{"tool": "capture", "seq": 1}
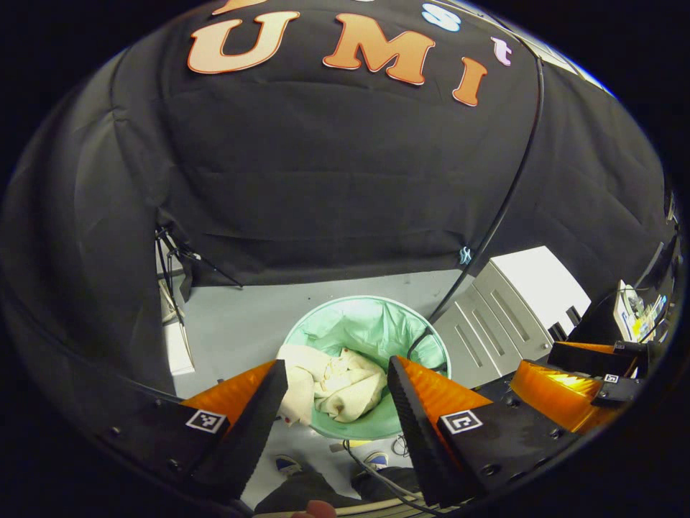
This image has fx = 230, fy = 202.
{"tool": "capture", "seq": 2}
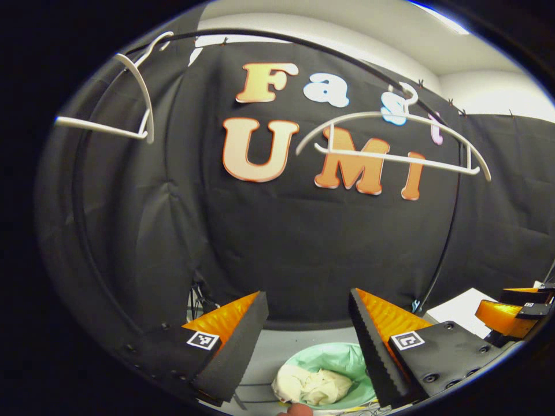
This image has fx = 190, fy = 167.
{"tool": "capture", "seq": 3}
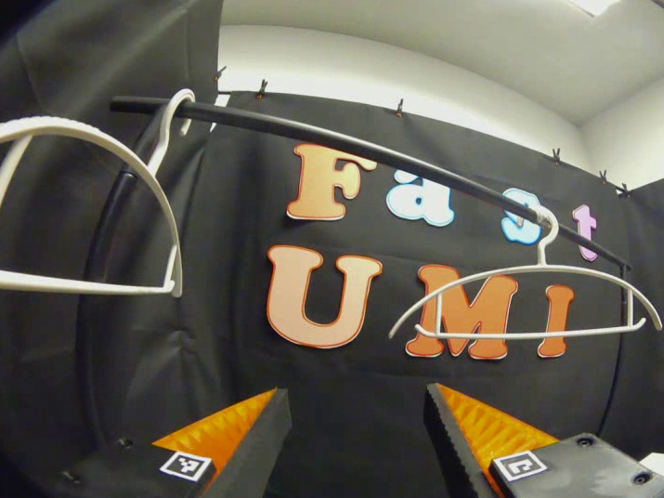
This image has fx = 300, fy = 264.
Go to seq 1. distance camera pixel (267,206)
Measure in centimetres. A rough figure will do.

71

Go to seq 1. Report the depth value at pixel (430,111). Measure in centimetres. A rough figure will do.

53

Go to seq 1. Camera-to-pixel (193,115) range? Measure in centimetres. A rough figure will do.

41

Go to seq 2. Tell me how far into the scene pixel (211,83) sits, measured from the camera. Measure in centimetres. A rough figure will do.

66

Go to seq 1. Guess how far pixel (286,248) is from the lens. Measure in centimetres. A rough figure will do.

86

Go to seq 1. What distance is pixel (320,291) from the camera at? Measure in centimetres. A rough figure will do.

101

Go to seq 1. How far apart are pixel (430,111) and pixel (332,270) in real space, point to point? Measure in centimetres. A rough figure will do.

80

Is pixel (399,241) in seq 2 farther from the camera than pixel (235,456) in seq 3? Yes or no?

Yes.

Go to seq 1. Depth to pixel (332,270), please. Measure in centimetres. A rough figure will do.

100

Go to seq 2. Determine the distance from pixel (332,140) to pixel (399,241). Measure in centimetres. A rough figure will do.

62

